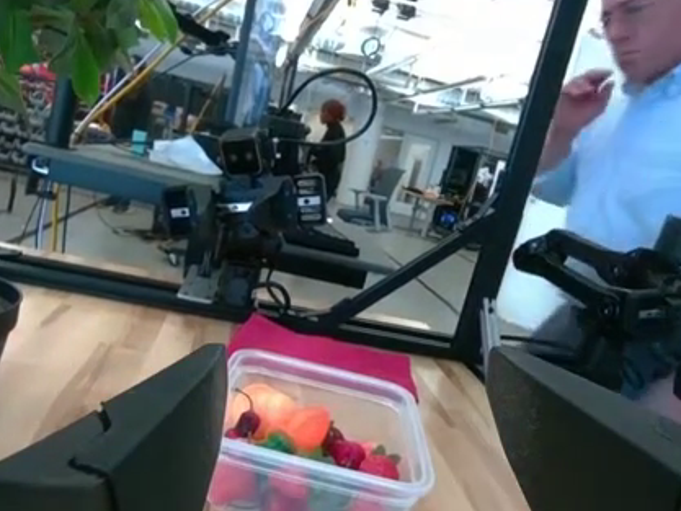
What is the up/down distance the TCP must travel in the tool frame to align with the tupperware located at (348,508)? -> 0.226 meters down
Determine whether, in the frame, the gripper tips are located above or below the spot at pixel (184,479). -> above
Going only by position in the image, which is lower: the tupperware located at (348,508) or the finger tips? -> the tupperware located at (348,508)
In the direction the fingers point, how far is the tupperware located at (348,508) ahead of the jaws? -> 0.196 meters
